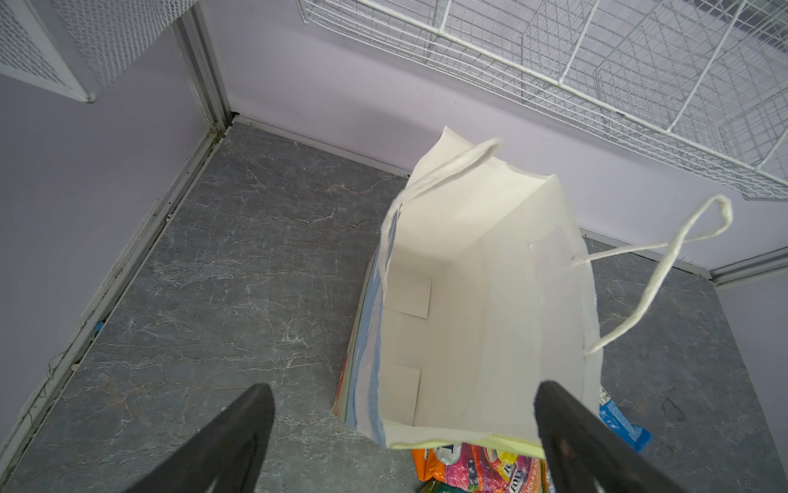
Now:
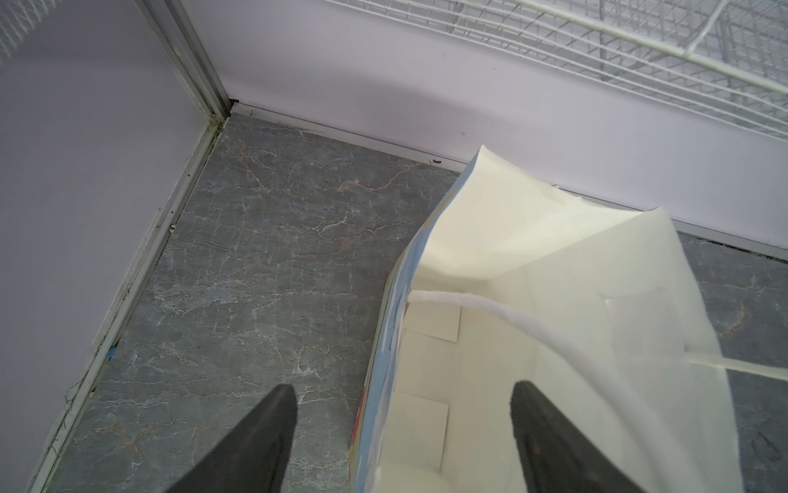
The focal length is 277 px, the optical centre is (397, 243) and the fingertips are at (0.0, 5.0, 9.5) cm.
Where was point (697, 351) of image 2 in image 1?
[577, 257]
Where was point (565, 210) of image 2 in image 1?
[497, 173]
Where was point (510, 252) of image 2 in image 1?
[467, 222]
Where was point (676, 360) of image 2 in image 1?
[568, 267]
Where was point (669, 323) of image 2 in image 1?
[563, 246]
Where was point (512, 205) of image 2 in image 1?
[465, 173]
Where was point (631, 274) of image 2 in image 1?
[539, 220]
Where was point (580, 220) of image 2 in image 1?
[510, 186]
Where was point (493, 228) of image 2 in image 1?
[454, 197]
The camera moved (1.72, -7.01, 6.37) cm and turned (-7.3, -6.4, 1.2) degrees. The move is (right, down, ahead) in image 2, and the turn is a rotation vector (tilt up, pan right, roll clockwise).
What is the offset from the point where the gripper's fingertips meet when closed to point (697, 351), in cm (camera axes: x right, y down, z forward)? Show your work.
In image 1: (577, 257)
Lens distortion: small
With the camera's turn undone = (577, 257) rotated by (7.3, 6.4, -1.2) degrees = (625, 217)
Parallax in y = 217 − 351 = -134 px
Pixels from centre = 217 − 243 = -26 px
Depth = (focal length × move down − pixels from centre × move ahead) ÷ parallax = (277 × (-7.01) − (-26) × 6.37) ÷ (-134) = (-1941.77 − (-165.62)) ÷ (-134) = -1776.15 ÷ (-134) = 13.3 cm
Right of the camera ≈ 14.4 cm
Down from the camera ≈ 4.9 cm
From the fingertips = (right, down, depth) − fingertips = (14.4, 4.9, 13.3) − (0.0, 5.0, 9.5) = (14.4, -0.1, 3.8) cm
Between the fingers? no
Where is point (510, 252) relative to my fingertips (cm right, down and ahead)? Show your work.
In image 1: (467, 222)
Lens distortion: small
With the camera's turn undone = (467, 222) rotated by (7.3, 6.4, -1.2) degrees = (502, 183)
Parallax in y = 183 − 252 = -69 px
Pixels from centre = 183 − 243 = -60 px
Depth = (focal length × move down − pixels from centre × move ahead) ÷ parallax = (277 × (-7.01) − (-60) × 6.37) ÷ (-69) = (-1941.77 − (-382.2)) ÷ (-69) = -1559.57 ÷ (-69) = 22.6 cm
Right of the camera = (x − centre x) × depth ÷ focal length = (510 − 397) × 22.6 ÷ 277 = 9.2 cm
Down from the camera = (y − centre y) × depth ÷ focal length = (252 − 243) × 22.6 ÷ 277 = 0.7 cm
From the fingertips = (right, down, depth) − fingertips = (9.2, 0.7, 22.6) − (0.0, 5.0, 9.5) = (9.2, -4.3, 13.1) cm
Between the fingers? no
